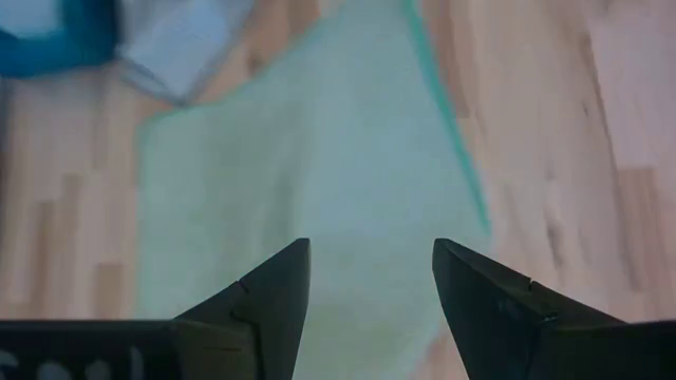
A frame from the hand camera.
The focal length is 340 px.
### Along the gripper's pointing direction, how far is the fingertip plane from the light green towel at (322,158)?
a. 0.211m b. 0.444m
a. 0.211m

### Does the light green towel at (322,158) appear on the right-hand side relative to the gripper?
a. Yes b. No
b. No

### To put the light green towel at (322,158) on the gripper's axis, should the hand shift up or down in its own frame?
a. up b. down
b. down

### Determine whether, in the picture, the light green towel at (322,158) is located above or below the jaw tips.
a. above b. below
a. above

